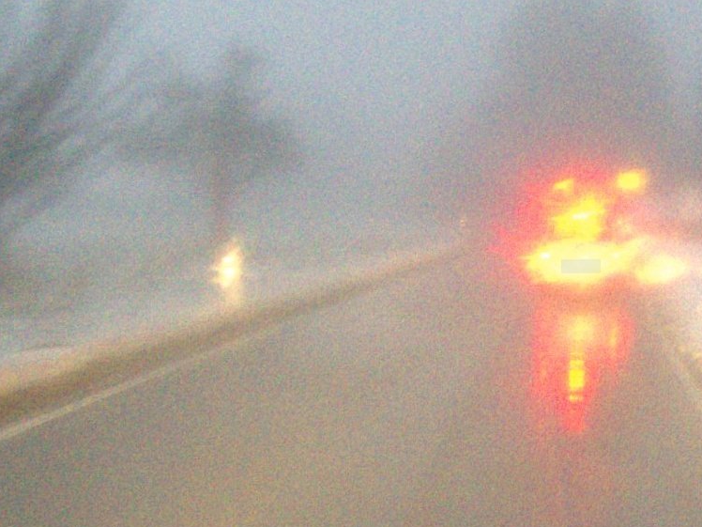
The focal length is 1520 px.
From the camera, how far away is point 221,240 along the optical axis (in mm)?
21078

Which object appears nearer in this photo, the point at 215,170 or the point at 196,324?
the point at 196,324

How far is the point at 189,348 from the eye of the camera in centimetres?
1656

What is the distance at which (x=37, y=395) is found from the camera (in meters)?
12.2

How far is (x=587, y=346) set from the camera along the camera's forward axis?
26.3 m

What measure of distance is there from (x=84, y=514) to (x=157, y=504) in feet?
1.28

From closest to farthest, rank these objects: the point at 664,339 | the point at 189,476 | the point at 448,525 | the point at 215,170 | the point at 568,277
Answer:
1. the point at 448,525
2. the point at 189,476
3. the point at 664,339
4. the point at 215,170
5. the point at 568,277

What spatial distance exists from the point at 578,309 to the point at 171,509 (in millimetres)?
19077

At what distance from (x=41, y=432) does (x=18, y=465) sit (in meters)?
1.86

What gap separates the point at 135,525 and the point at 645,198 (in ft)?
188

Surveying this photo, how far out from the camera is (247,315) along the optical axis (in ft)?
68.8

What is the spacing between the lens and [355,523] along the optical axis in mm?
7441

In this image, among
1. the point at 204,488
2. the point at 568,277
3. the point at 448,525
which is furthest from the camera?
the point at 568,277

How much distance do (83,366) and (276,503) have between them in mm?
6256

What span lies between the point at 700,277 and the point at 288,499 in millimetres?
13475

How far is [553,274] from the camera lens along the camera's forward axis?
26.4 m

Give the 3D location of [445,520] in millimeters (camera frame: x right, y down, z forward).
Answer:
(481, 1234, 7688)

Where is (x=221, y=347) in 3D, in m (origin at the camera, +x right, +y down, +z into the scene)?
(-1.37, 0.85, 16.42)

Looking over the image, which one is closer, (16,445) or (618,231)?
(16,445)

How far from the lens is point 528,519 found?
24.8 feet

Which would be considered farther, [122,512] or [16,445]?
[16,445]

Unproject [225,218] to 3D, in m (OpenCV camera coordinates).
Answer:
(-1.72, -0.59, 21.13)

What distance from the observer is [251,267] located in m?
21.3
